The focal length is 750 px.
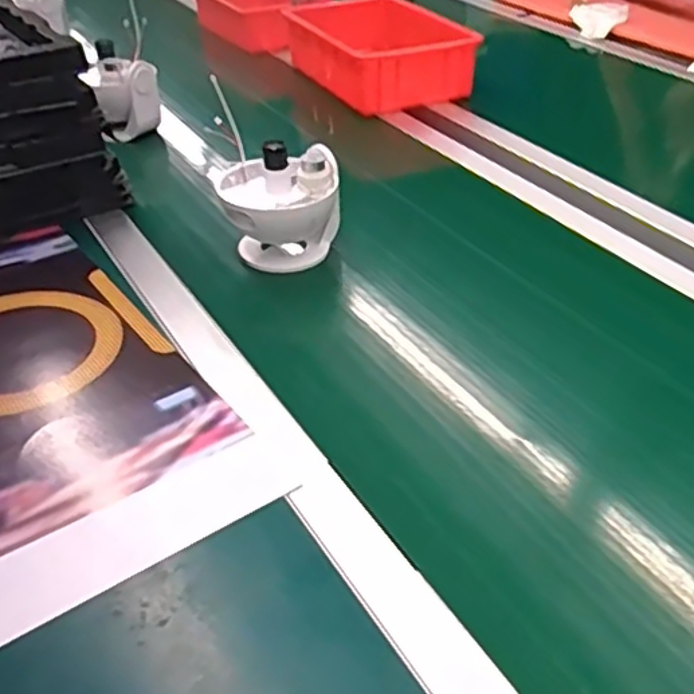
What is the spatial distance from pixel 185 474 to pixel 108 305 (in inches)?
9.96

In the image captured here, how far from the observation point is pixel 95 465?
1.836ft

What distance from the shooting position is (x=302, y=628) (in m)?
0.440

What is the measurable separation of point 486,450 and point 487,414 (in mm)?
45

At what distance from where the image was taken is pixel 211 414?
0.596 m

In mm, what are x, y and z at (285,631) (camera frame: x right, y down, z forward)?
(-36, 168, 438)

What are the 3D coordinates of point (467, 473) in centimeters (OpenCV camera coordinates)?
(8.7, 9.1, 53.2)

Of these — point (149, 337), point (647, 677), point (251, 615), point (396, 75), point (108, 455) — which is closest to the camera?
point (647, 677)

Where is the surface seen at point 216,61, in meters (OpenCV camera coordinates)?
(-0.226, -0.500, 1.384)

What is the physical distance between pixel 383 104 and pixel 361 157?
11.2 centimetres

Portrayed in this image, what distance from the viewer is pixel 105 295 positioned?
0.743 meters

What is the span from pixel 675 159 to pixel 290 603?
147.5 centimetres

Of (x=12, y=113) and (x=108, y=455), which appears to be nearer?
(x=108, y=455)

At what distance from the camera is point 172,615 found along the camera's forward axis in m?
0.449

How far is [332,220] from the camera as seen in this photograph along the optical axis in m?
0.798

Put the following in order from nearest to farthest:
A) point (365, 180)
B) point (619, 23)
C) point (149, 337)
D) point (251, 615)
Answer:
1. point (251, 615)
2. point (149, 337)
3. point (365, 180)
4. point (619, 23)

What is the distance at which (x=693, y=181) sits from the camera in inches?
61.94

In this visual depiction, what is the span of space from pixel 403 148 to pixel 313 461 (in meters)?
0.754

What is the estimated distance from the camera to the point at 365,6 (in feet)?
4.082

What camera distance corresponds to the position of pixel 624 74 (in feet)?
5.513

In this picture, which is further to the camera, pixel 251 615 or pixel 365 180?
pixel 365 180

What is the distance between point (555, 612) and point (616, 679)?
0.053 m

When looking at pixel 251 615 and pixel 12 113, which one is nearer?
pixel 251 615
